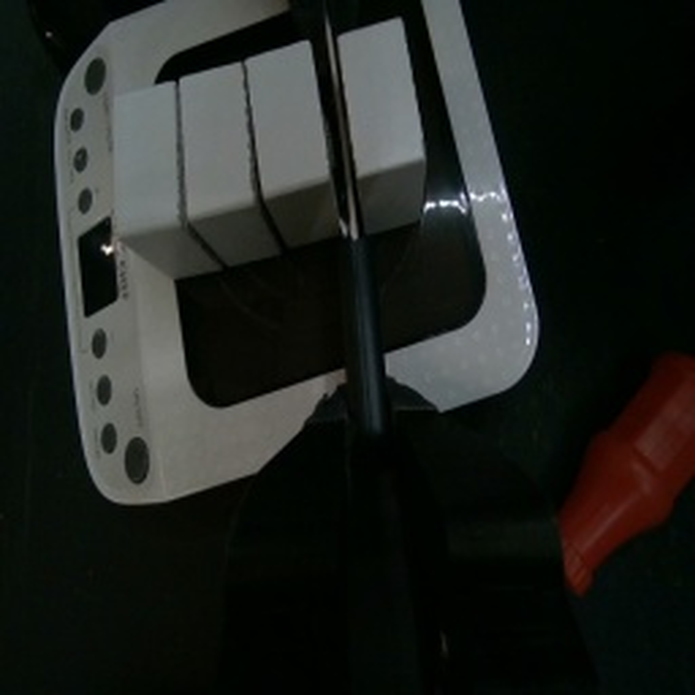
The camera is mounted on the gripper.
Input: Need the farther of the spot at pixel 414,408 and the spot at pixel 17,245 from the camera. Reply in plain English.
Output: the spot at pixel 17,245
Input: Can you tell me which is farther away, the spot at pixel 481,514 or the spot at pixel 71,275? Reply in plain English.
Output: It would be the spot at pixel 71,275.
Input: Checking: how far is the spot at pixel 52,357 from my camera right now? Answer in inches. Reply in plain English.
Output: The spot at pixel 52,357 sits about 7.8 inches away.
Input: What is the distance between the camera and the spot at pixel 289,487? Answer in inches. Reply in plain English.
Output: It's roughly 3.3 inches from the lens.
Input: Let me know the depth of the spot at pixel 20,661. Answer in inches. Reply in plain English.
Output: It's roughly 7.0 inches from the lens.
